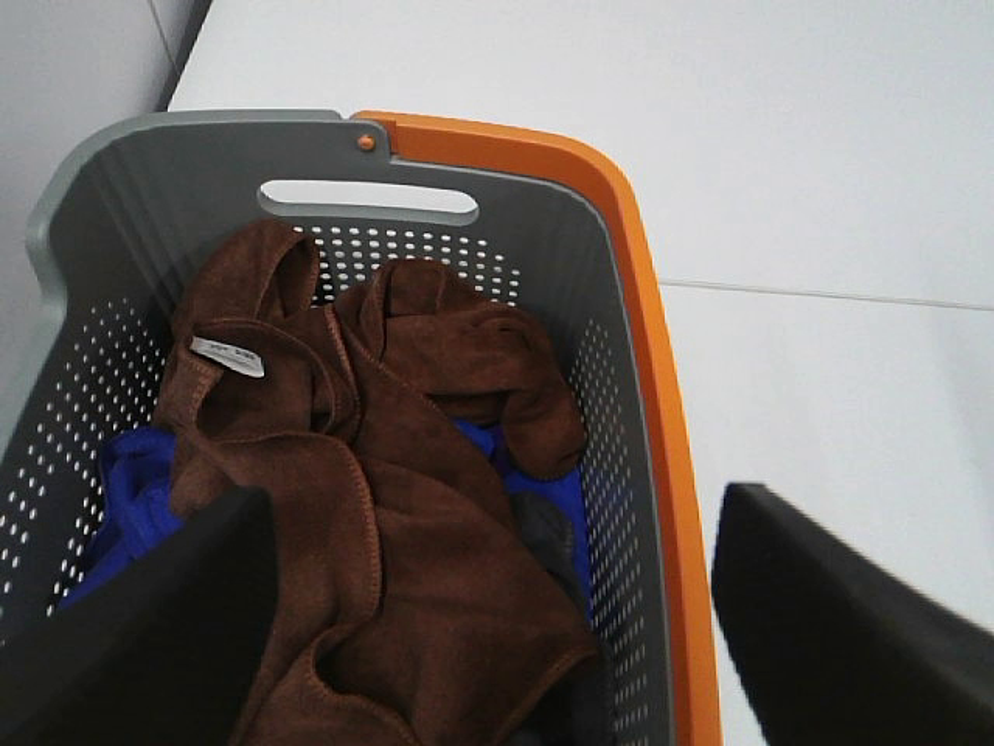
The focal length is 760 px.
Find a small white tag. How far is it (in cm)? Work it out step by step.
Pixel: (229, 356)
Endpoints: (191, 340), (264, 370)
Apparent span = √((264 - 191)² + (370 - 340)²) = 79 px
Physical span ≈ 3.6 cm
Depth = focal length × physical span / apparent span = 760 × 3.6 / 79 = 34.6 cm
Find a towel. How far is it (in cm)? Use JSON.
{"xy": [389, 513], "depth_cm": 35.5}
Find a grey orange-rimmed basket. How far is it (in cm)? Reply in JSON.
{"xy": [646, 389], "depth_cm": 31.1}
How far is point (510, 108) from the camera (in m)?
0.669
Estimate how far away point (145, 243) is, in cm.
39.7
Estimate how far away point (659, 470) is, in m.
0.293
